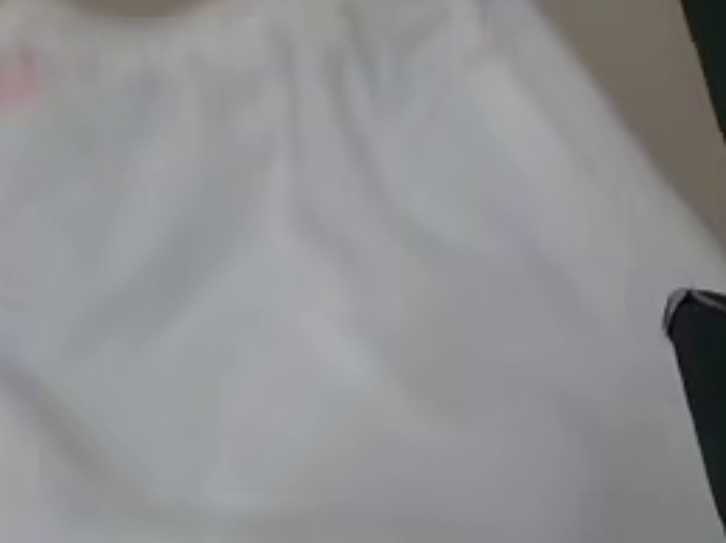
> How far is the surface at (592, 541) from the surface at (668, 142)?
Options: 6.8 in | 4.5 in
4.5 in
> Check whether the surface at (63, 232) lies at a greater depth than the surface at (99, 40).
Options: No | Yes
No
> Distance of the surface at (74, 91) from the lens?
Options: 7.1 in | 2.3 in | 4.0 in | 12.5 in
12.5 in
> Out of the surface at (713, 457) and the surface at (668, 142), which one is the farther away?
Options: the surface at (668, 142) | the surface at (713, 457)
the surface at (668, 142)
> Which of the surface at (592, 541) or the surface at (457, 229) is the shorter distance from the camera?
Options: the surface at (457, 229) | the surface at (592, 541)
the surface at (592, 541)
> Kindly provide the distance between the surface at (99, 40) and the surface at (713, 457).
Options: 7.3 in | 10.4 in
10.4 in
